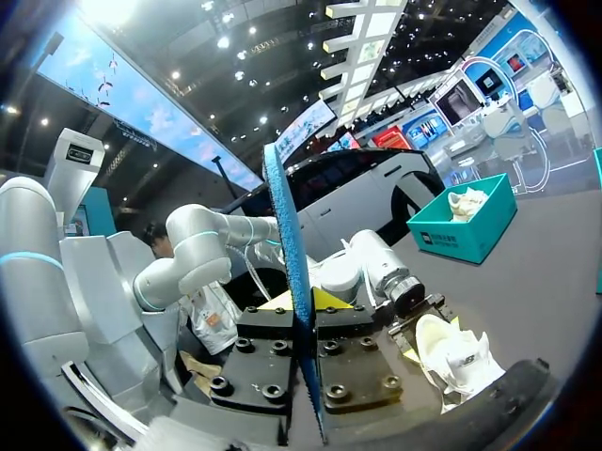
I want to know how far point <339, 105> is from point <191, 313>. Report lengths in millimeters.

7485

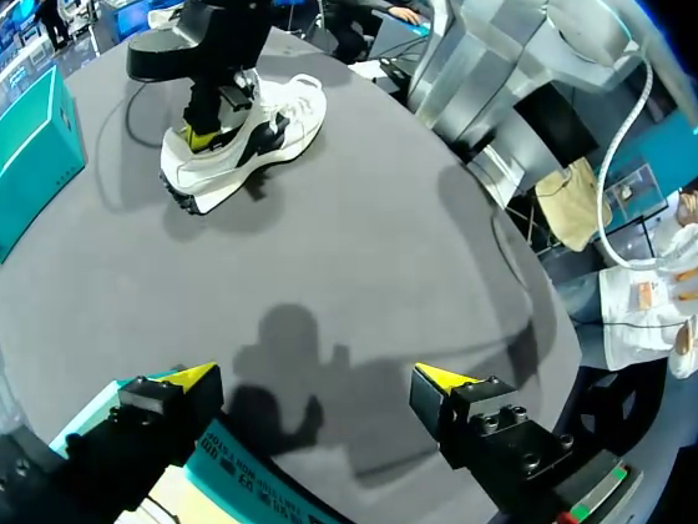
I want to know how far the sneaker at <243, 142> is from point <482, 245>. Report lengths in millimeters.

416

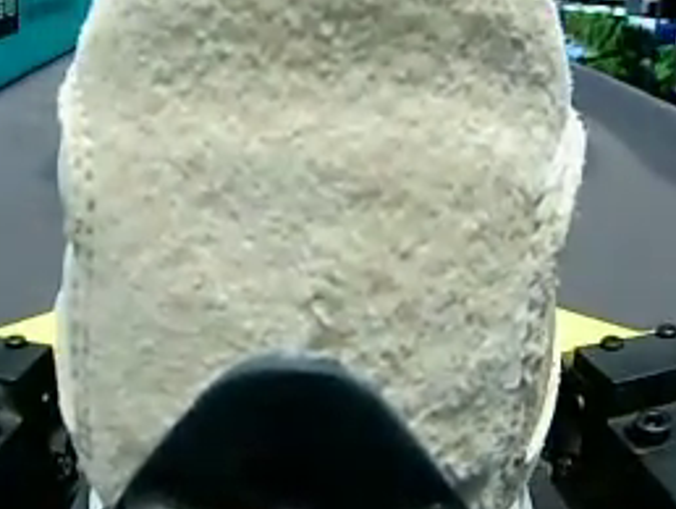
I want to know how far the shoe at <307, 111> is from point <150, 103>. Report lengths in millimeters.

19

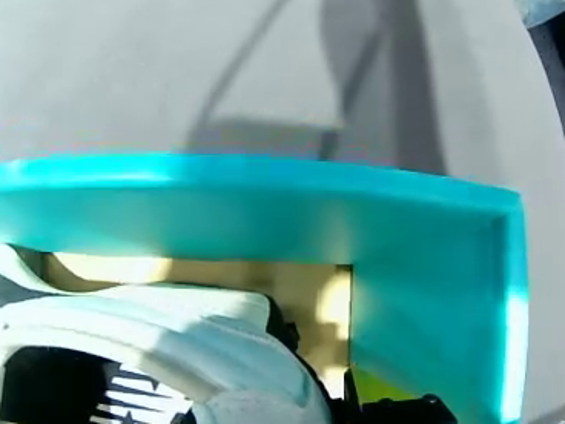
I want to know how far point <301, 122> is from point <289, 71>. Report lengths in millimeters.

47

